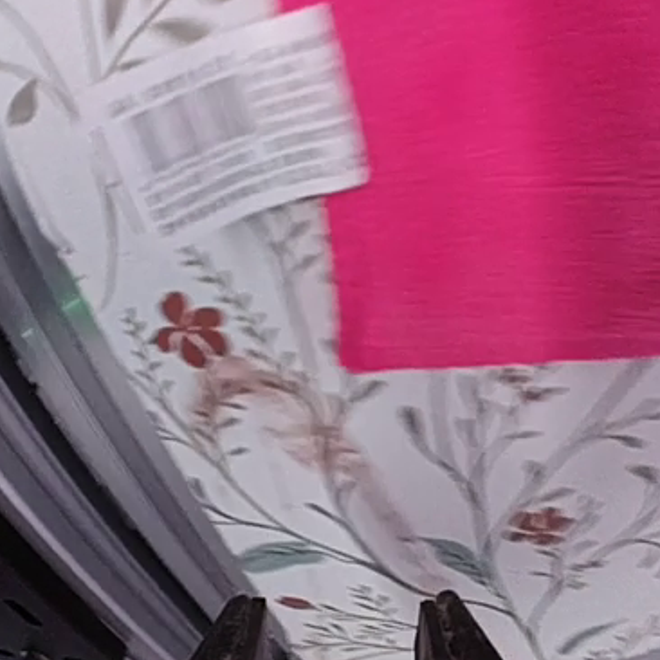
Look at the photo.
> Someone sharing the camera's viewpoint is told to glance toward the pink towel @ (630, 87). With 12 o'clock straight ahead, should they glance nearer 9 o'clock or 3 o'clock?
3 o'clock
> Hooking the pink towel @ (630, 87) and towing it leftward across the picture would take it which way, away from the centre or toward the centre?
Toward the centre
